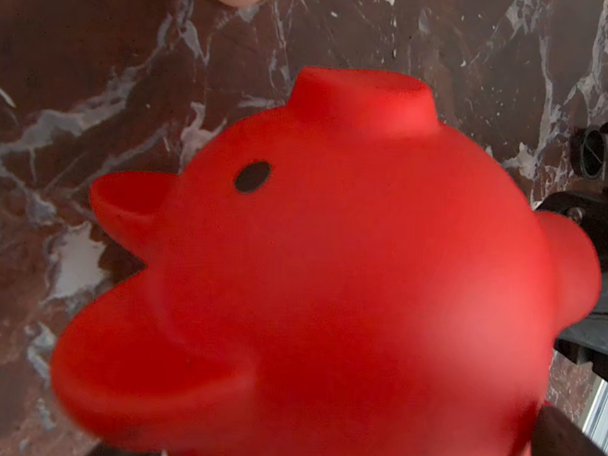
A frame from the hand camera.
the spot at [246, 414] depth value: 2.9 in
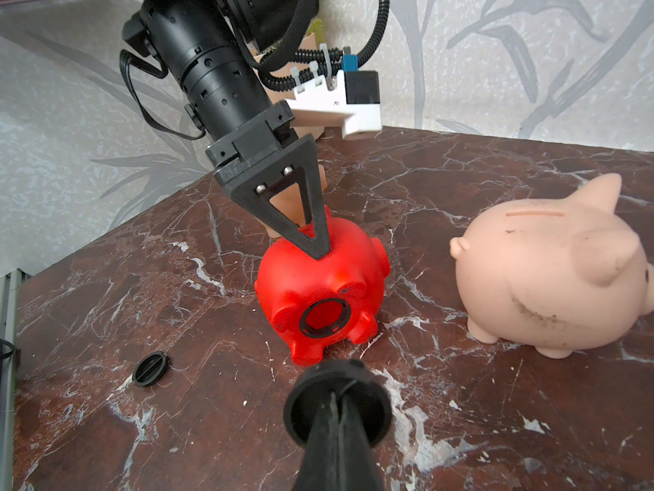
the spot at [195, 217] depth value: 20.7 in
